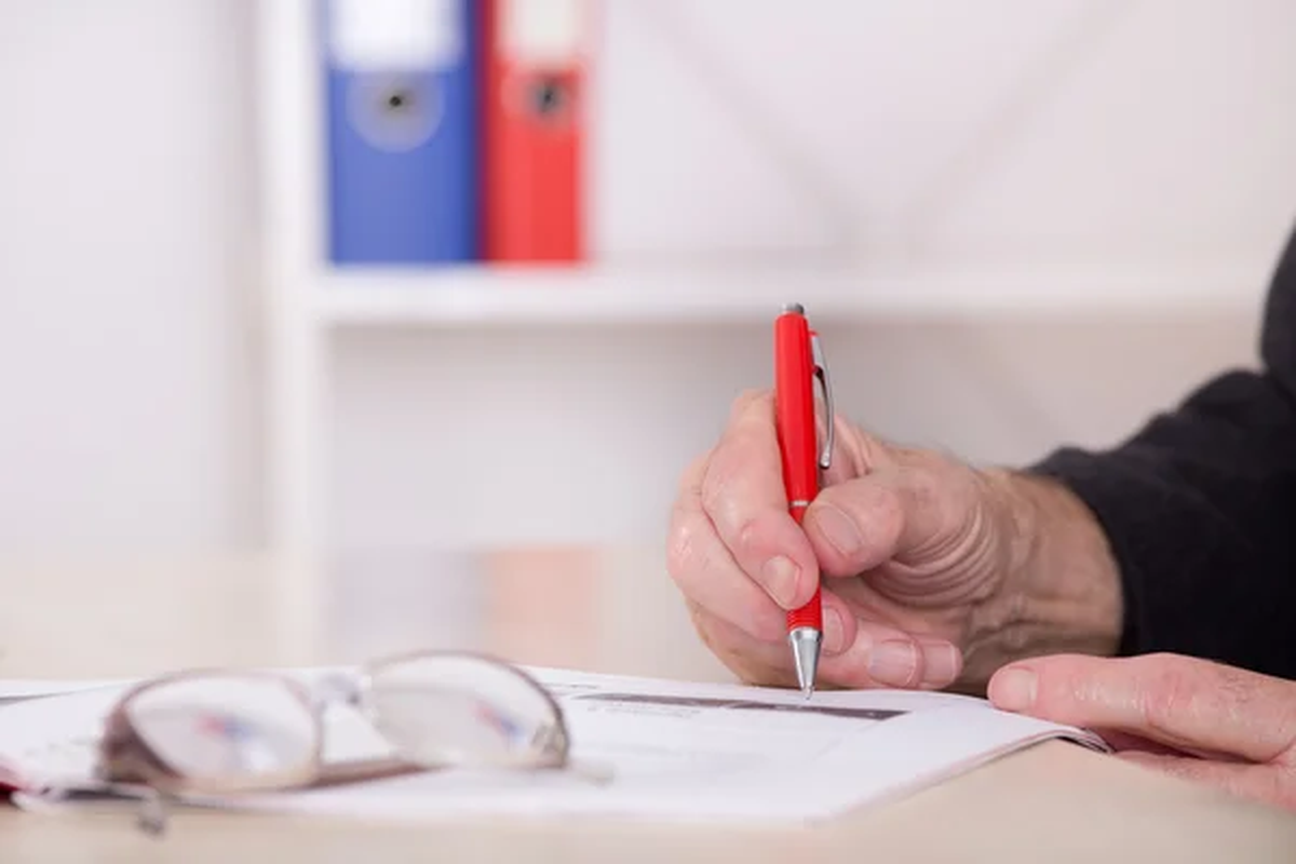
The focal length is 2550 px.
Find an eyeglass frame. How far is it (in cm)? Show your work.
Position in the image: (156, 791)
Endpoints: (100, 752), (567, 722)
Size in pixels = √((567 − 100)² + (752 − 722)²) = 468 px
Physical size ≈ 12.8 cm
Depth = focal length × physical size ÷ size in pixels = 2550 × 12.8 ÷ 468 = 69.7 cm
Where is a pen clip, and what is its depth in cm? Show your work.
Position in the image: (826, 398)
Endpoints: (817, 333), (830, 465)
Size in pixels = √((830 − 817)² + (465 − 333)²) = 133 px
Physical size ≈ 4.9 cm
Depth = focal length × physical size ÷ size in pixels = 2550 × 4.9 ÷ 133 = 93.9 cm
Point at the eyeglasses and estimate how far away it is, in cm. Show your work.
Position in the image: (294, 739)
Endpoints: (100, 744), (562, 713)
Size in pixels = √((562 − 100)² + (744 − 713)²) = 463 px
Physical size ≈ 12.8 cm
Depth = focal length × physical size ÷ size in pixels = 2550 × 12.8 ÷ 463 = 70.5 cm
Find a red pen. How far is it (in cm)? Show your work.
Position in the image: (800, 459)
Endpoints: (795, 303), (808, 696)
Size in pixels = √((808 − 795)² + (696 − 303)²) = 393 px
Physical size ≈ 14.0 cm
Depth = focal length × physical size ÷ size in pixels = 2550 × 14.0 ÷ 393 = 90.8 cm
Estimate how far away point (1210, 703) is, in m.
0.814
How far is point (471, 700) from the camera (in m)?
0.718
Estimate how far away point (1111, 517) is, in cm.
104.9
